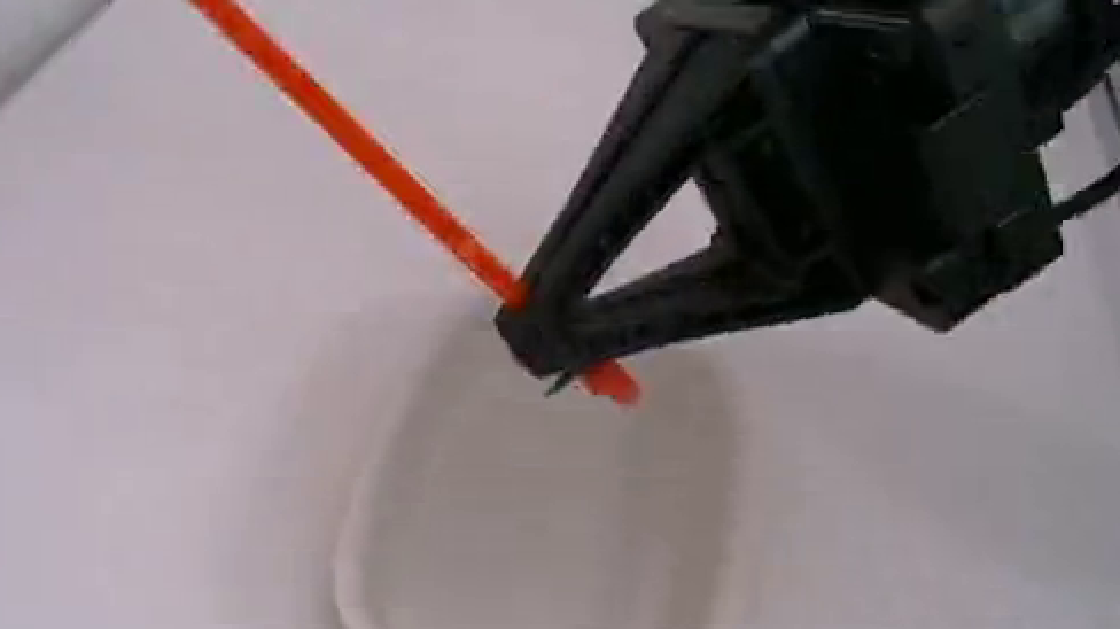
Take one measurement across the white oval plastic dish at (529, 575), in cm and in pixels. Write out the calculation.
True span ≈ 14.5 cm
Opposite edges: (341, 535), (731, 597)
Apparent span = √((731 − 341)² + (597 − 535)²) = 395 px
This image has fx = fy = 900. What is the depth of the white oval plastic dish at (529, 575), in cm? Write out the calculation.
Depth = focal length × true span ÷ apparent span = 900 × 14.5 ÷ 395 = 33.0 cm
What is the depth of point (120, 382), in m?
0.381
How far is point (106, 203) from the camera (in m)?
0.440
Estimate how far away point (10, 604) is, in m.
0.316
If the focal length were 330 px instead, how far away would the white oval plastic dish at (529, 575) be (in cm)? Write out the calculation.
Depth = focal length × true span ÷ apparent span = 330 × 14.5 ÷ 395 = 12.1 cm
